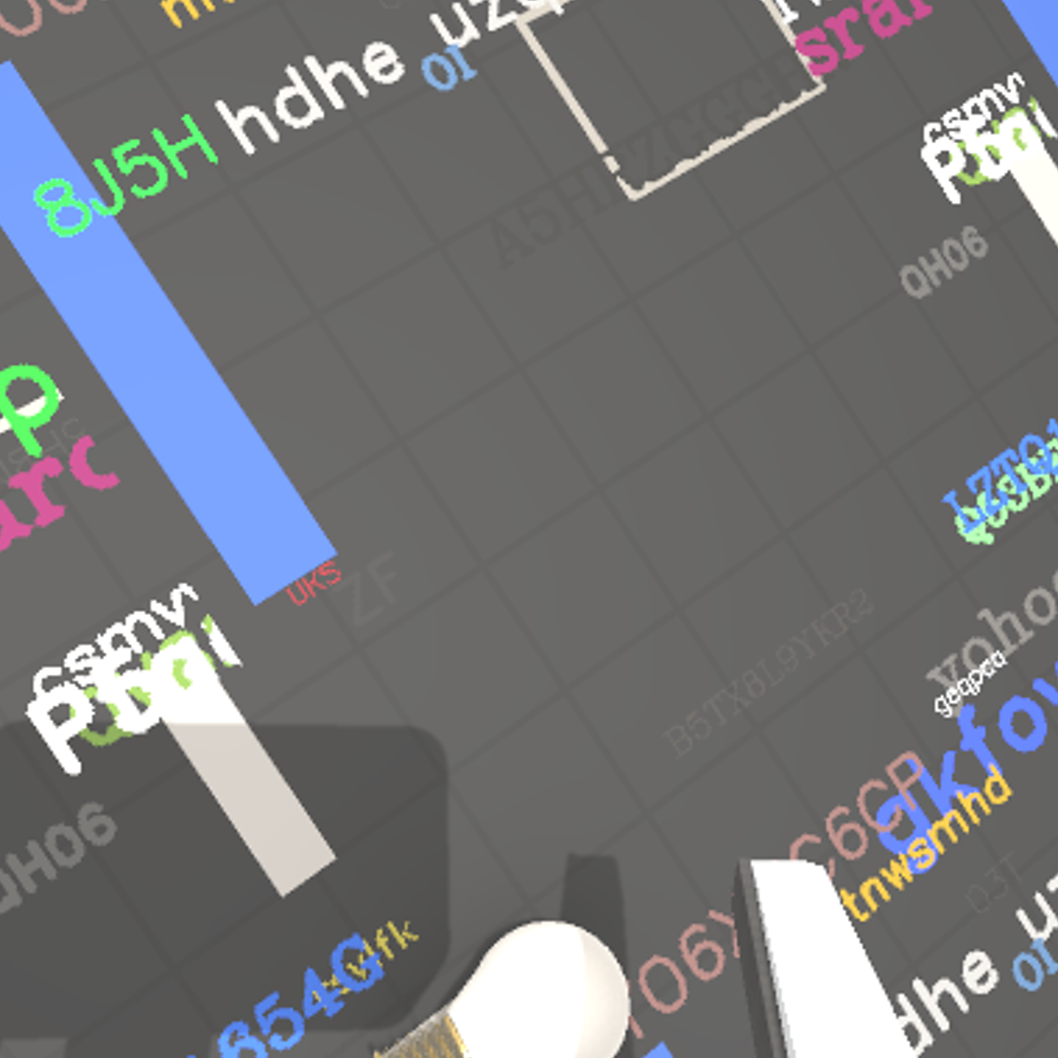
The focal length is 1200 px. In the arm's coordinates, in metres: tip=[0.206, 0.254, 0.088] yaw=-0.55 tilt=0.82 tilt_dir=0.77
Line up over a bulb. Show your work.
Bulb: at (517, 1023)
Where the gripper would land, going straight down: (298, 830)
Gap right in the picture ~ 0.029 m
Gap up in the picture ~ -0.026 m
Picture right, in the arm's axes = (cos(yaw), sin(yaw)) = (cos(-0.55), sin(-0.55)) = (0.853, -0.523)
Picture up, in the arm's axes = (-sin(yaw), cos(yaw)) = (0.523, 0.853)
Move = gap right * picture right + gap up * picture up = 0.029 * (0.853, -0.523) + (-0.026) * (0.523, 0.853) = (0.011, -0.037) m
Target = tip + move = (0.206, 0.254) + (0.011, -0.037) = (0.217, 0.217) m
Distance to move = sqrt(0.011**2 + (-0.037)**2) = 0.039 m
Already lined up (within 0.02 m)? 0.039 >= 0.02, so no
